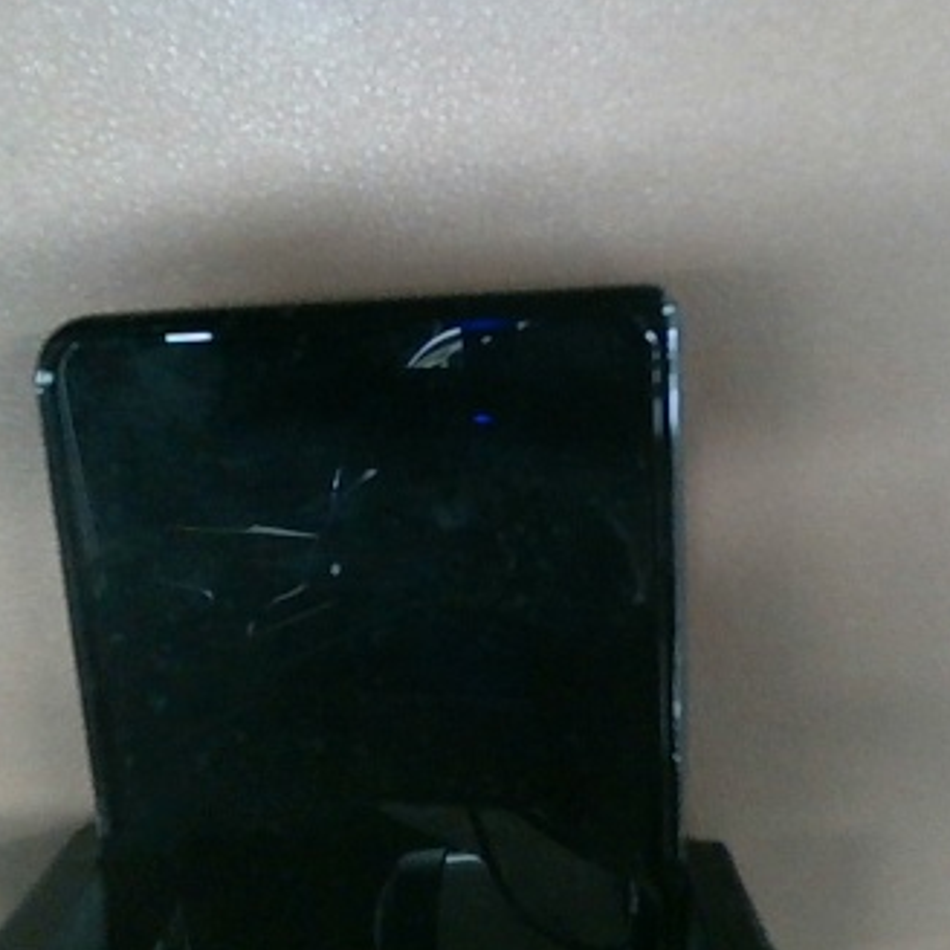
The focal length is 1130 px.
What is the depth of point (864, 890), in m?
0.15
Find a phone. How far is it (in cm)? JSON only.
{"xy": [372, 540], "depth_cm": 12.4}
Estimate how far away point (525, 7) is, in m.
0.12
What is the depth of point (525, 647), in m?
0.13
